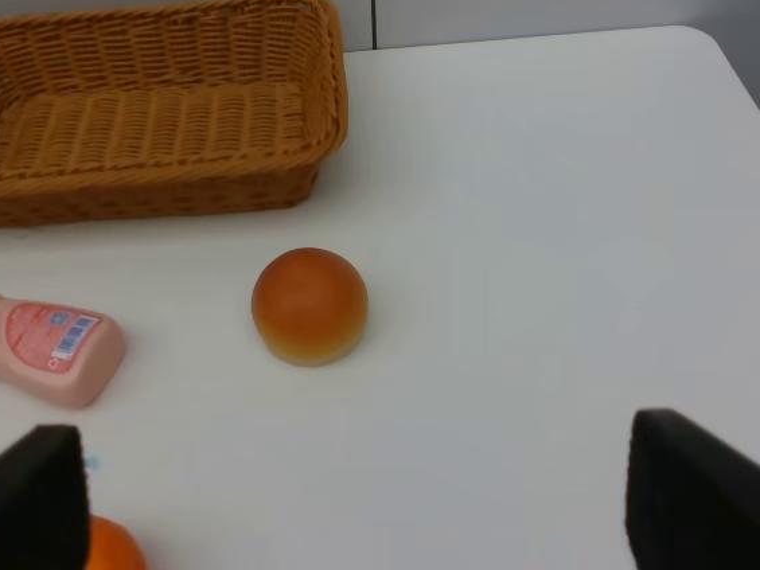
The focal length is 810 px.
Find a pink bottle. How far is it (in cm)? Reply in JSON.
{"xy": [55, 351], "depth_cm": 42.6}
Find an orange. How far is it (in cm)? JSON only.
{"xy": [116, 550], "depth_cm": 32.9}
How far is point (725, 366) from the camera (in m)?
0.44
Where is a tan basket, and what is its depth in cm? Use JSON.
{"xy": [205, 106], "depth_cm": 62.7}
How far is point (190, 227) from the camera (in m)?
0.54
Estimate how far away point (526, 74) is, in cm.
63.5
